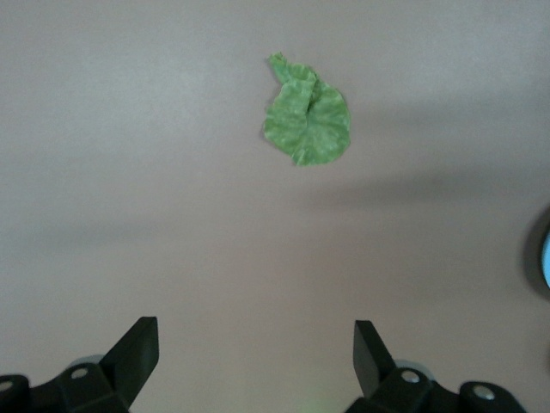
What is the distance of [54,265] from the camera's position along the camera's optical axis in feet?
1.687

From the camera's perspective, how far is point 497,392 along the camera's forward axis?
0.308 feet

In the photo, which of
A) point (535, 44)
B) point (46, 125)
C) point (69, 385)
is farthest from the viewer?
point (46, 125)

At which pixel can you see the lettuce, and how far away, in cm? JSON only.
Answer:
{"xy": [307, 120], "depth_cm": 43.0}

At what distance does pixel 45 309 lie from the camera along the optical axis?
0.540m

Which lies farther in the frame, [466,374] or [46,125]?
[466,374]

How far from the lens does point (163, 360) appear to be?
22.17 inches

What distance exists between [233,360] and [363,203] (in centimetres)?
34.0

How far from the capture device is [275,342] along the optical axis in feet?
1.790

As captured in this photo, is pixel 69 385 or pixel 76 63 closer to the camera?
pixel 69 385

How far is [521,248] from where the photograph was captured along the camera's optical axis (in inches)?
19.09

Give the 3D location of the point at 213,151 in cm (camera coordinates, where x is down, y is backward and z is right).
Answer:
(-8.0, -45.6, -8.8)

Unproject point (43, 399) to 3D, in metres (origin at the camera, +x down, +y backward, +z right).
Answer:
(0.057, -0.100, -0.071)

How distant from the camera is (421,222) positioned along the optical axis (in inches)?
18.79

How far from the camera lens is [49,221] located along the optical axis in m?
0.492

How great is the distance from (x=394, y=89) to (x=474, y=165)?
0.154 metres

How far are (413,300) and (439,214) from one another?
142 mm

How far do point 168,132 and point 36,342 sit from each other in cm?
43.5
